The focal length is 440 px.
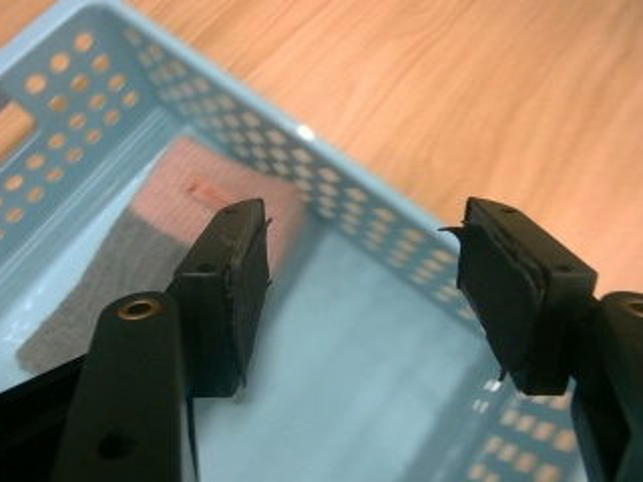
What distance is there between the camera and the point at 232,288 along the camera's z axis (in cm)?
8.0

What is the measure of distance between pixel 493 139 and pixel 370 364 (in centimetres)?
15.8

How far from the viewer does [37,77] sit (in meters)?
0.206

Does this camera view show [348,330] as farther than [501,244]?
Yes

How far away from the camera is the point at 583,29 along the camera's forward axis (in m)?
0.291

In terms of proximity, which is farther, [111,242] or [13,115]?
[13,115]

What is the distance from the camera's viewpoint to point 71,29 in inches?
8.05

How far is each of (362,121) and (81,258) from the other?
0.188 meters

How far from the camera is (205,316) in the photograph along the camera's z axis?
0.079 m

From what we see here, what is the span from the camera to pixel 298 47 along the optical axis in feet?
0.958

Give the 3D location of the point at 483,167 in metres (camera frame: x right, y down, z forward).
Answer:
(0.100, -0.045, 0.266)

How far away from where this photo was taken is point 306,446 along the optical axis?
226mm

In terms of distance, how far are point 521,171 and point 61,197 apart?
0.906 feet

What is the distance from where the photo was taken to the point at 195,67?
193 millimetres

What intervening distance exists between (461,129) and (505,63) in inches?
2.35

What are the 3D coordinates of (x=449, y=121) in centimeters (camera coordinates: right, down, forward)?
(8.1, -7.6, 27.4)

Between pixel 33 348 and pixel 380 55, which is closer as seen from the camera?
pixel 33 348

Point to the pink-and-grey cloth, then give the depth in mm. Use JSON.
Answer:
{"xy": [161, 235], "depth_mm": 221}
